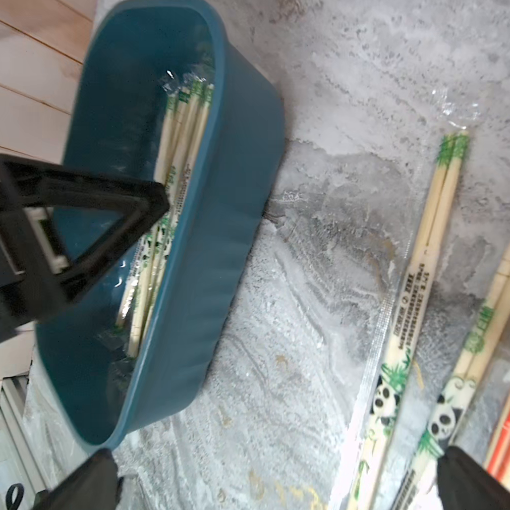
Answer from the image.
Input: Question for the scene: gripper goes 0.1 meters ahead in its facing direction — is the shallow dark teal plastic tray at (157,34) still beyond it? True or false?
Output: true
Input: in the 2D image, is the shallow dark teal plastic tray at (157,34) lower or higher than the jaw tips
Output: higher
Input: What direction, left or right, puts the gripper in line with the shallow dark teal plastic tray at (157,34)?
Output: left
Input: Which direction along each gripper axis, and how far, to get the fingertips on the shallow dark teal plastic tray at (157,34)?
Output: left 0.079 meters, up 0.119 meters, forward 0.187 meters
